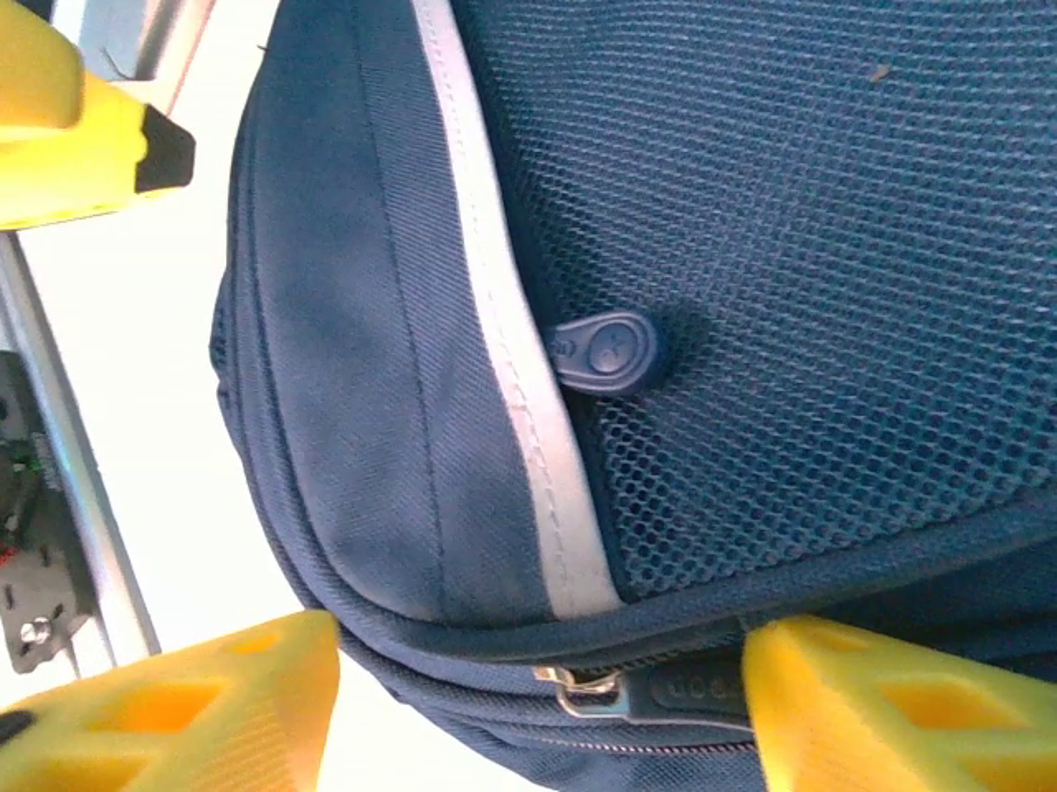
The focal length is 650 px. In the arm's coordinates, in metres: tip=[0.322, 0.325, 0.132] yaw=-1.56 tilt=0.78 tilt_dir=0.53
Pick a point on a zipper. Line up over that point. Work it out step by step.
Zipper: pixel (638, 695)
Where the gripper would land: (540, 642)
Offset right in the image ≈ 0.011 m
Offset up in the image ≈ -0.008 m
Image right, in the arm's axes = (cos(yaw), sin(yaw)) = (cos(-1.56), sin(-1.56)) = (0.011, -1.000)
Image up, in the arm's axes = (-sin(yaw), cos(yaw)) = (1.000, 0.011)
Move = offset right * image right + offset up * image up = 0.011 * (0.011, -1.000) + (-0.008) * (1.000, 0.011) = (-0.008, -0.011) m
Target = tip + move = (0.322, 0.325) + (-0.008, -0.011) = (0.314, 0.314) m
Distance to move = sqrt((-0.008)^2 + (-0.011)^2) = 0.014 m
Lined up already (within 0.02 m)? 0.014 < 0.02, so yes
